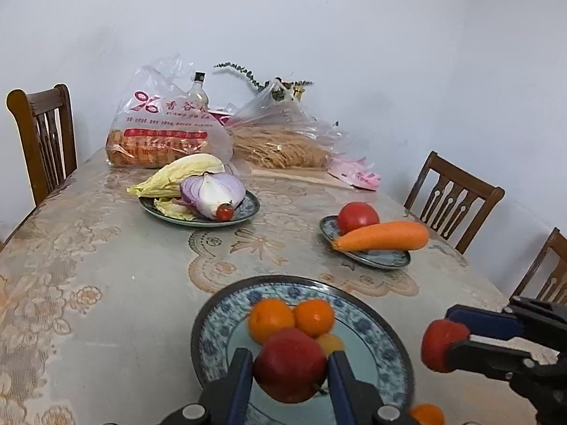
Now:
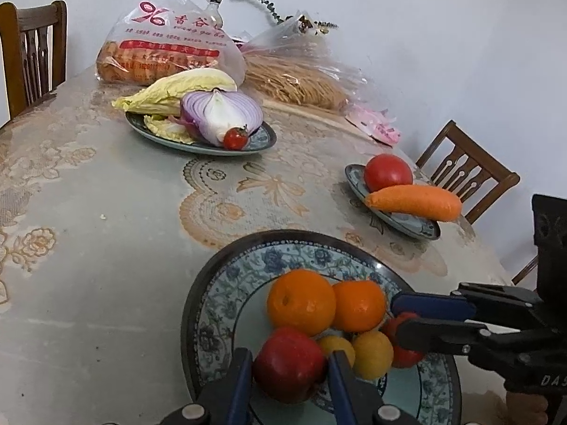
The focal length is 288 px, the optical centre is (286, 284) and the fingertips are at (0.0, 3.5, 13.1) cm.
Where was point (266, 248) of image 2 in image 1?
[249, 290]
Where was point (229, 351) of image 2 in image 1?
[224, 356]
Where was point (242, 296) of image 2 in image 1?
[232, 322]
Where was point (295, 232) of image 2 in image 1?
[270, 277]
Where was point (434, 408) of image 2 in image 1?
[391, 393]
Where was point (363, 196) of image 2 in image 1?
[333, 242]
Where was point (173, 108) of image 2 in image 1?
[175, 191]
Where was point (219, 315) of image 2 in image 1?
[217, 334]
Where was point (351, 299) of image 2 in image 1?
[306, 314]
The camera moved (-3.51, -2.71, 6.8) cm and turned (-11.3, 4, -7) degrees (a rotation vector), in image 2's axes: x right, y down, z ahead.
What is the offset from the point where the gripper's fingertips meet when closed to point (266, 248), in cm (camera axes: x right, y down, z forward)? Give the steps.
Same point in image 1: (249, 290)
Lens distortion: small
Without the rotation = (249, 290) rotated by (11.3, -4, 7) degrees = (231, 227)
Shift in x = 231 - 266 = -35 px
Pixels from centre = 231 - 286 = -55 px
Depth = (focal length · move right - pixels from centre · move ahead) / shift = (288 · (-3.51) - (-55) · 6.8) / (-35) = (-1010.88 - (-374)) / (-35) = -636.88 / (-35) = 18.2 cm
Right of the camera = (x - centre x) · depth / focal length = (266 - 286) · 18.2 / 288 = -1.3 cm
Down from the camera = (y - centre y) · depth / focal length = (248 - 284) · 18.2 / 288 = -2.3 cm
Offset = (right, down, depth) - fingertips = (-1.3, -2.3, 18.2) - (0.0, 3.5, 13.1) = (-1.3, -5.8, 5.1) cm
Would the fingertips close on that exact spot? no
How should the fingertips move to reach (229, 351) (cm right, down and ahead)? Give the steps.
Same point in image 1: (224, 356)
Lens distortion: small
Without the rotation = (224, 356) rotated by (11.3, -4, 7) degrees = (200, 289)
Shift in y = 289 - 351 = -62 px
Pixels from centre = 289 - 284 = 5 px
Depth = (focal length · move down - pixels from centre · move ahead) / shift = (288 · (-2.71) - 5 · 6.8) / (-62) = (-780.48 - 34) / (-62) = -814.48 / (-62) = 13.1 cm
Right of the camera ≈ -2.7 cm
Down from the camera ≈ 3.2 cm
Offset = (right, down, depth) - fingertips = (-2.7, 3.2, 13.1) - (0.0, 3.5, 13.1) = (-2.7, -0.3, 0.0) cm
Would the fingertips close on that exact spot? maybe
